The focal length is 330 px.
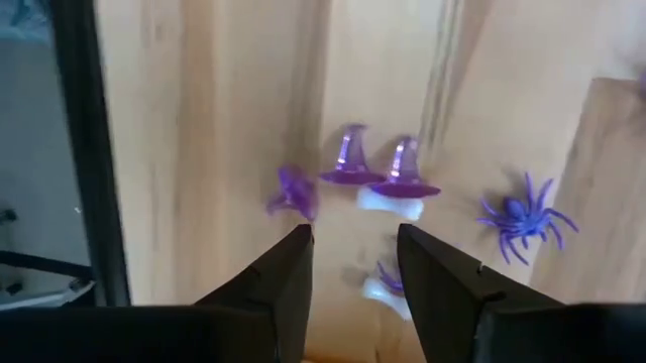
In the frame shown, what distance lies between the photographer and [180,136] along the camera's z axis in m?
0.136

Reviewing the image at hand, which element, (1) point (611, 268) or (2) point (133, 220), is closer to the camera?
(1) point (611, 268)

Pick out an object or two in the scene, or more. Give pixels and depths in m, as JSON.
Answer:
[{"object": "spider", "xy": [525, 217], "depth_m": 0.119}]

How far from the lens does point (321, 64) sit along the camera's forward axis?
118 millimetres

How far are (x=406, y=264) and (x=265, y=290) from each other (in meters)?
0.048

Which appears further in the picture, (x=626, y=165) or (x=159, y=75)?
(x=159, y=75)

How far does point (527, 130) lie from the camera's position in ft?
0.366

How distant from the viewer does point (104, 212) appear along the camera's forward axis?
155 millimetres

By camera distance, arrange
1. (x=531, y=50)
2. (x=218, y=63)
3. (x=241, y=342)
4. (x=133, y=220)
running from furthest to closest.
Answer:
(x=133, y=220), (x=218, y=63), (x=531, y=50), (x=241, y=342)

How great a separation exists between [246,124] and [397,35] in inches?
2.55

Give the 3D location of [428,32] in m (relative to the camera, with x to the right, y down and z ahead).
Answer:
(0.033, -0.050, 0.109)

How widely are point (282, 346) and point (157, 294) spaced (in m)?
0.130

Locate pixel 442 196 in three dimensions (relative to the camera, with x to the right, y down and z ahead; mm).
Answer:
(43, 6, 123)

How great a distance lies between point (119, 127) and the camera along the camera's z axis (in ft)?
0.461

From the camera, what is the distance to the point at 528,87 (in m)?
0.108

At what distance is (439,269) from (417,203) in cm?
5.3

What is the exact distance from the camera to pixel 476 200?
12.1cm

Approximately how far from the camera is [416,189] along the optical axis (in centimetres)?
12.3
